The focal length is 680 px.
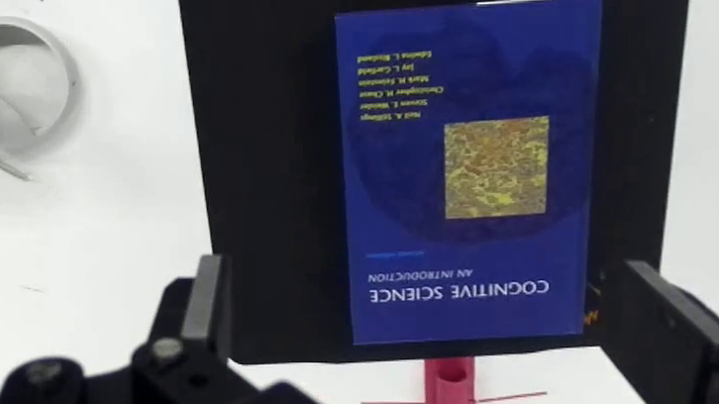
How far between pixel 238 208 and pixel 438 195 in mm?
160

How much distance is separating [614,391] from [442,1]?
0.38 m

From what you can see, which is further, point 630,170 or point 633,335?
point 630,170

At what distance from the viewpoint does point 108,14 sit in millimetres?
490

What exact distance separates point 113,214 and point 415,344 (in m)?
0.28

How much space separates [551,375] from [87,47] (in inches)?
18.83

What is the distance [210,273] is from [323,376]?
484mm

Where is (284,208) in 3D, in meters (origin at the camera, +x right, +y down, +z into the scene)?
(-0.062, 0.005, 0.550)

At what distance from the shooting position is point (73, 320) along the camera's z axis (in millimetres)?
569

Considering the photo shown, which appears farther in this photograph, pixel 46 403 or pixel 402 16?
pixel 402 16

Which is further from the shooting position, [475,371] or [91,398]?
[475,371]

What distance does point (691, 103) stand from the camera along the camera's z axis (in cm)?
54.8

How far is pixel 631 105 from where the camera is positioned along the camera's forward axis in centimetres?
54.5

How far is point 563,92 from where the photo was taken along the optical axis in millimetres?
497

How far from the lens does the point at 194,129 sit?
0.52 m

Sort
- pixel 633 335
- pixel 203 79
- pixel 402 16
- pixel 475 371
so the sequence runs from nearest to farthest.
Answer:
1. pixel 633 335
2. pixel 402 16
3. pixel 203 79
4. pixel 475 371

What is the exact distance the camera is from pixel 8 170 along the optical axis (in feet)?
1.71

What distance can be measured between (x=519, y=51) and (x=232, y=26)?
207mm

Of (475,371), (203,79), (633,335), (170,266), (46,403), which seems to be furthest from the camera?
(475,371)

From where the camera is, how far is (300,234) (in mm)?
558

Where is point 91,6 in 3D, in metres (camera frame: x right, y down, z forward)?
(-0.201, -0.147, 0.487)

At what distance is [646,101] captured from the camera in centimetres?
54.5

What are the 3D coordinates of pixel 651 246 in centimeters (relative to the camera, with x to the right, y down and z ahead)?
(23.5, 3.6, 58.6)
